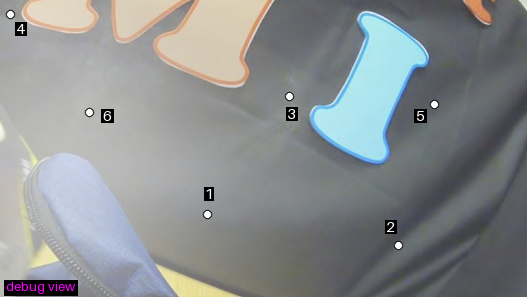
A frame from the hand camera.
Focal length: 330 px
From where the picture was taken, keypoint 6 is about 451 millimetres away.
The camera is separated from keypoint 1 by 517 millimetres.
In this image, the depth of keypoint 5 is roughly 563 millimetres.
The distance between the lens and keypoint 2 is 594 millimetres.
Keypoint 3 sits 509 millimetres from the camera.
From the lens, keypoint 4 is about 379 millimetres away.
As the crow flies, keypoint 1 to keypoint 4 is 542 millimetres.
